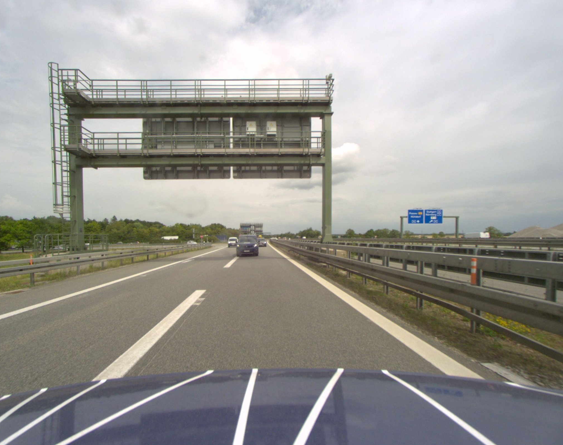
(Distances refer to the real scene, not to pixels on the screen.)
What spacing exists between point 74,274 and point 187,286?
8.15 meters

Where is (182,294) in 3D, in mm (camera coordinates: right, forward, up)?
(-2989, 7170, -2179)

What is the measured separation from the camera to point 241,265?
14505 mm

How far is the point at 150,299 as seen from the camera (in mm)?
6542

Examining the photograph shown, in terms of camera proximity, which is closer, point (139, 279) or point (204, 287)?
point (204, 287)

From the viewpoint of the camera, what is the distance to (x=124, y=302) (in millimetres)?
6287

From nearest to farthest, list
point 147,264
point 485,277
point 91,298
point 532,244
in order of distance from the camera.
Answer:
1. point 485,277
2. point 91,298
3. point 147,264
4. point 532,244

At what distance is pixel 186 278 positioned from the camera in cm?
1023

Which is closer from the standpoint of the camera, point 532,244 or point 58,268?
point 58,268

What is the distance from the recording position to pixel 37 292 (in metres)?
7.74

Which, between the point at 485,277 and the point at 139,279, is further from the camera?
the point at 139,279

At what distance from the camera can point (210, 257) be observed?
21.3 m

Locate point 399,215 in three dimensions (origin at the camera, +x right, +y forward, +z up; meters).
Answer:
(32.69, 75.30, 1.54)

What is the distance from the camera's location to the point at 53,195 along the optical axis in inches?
482

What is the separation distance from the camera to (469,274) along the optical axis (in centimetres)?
404

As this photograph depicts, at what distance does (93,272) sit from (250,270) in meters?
8.98

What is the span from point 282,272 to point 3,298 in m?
9.94

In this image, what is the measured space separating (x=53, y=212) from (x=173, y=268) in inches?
263

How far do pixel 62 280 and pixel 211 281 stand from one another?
23.8 ft

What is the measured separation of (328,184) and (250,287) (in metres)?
8.96

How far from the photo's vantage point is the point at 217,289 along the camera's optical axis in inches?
309

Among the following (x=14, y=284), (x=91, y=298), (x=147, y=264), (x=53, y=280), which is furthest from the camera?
(x=147, y=264)

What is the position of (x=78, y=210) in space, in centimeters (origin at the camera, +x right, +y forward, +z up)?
(-1176, 1355, 74)
